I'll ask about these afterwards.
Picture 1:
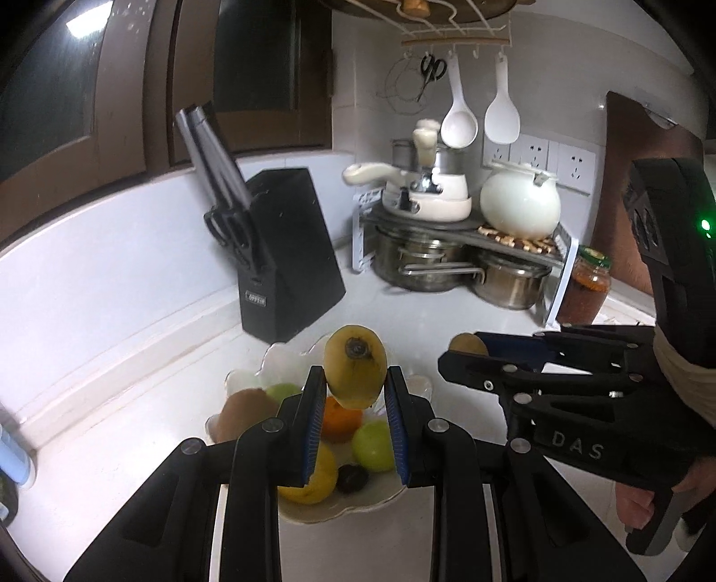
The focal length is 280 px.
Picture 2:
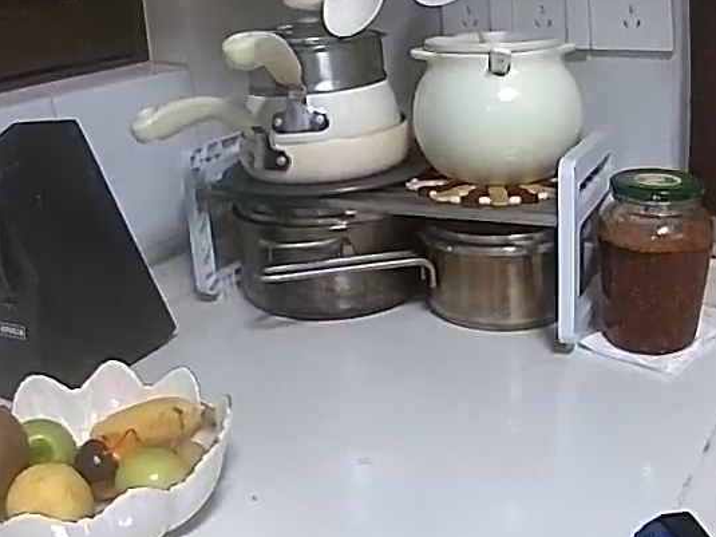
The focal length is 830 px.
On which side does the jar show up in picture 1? Right
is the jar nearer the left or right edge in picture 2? Right
